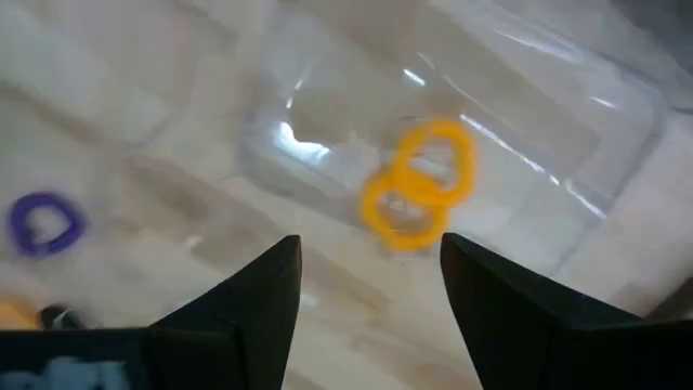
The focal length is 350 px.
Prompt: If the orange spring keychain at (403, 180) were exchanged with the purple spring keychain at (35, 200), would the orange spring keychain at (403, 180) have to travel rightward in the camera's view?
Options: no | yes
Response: no

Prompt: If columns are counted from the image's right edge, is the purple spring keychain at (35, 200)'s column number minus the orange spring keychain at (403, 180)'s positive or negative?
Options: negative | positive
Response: positive

